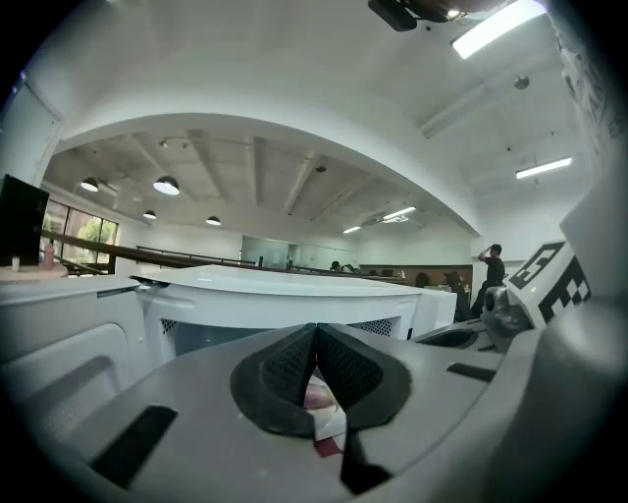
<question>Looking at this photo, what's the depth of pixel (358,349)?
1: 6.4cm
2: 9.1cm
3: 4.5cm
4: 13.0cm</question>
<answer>1</answer>
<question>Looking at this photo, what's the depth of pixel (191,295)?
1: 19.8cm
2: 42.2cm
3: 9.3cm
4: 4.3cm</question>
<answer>3</answer>
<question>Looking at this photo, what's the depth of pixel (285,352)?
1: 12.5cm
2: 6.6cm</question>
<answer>2</answer>
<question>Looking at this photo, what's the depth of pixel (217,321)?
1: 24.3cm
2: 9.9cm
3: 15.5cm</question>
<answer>2</answer>
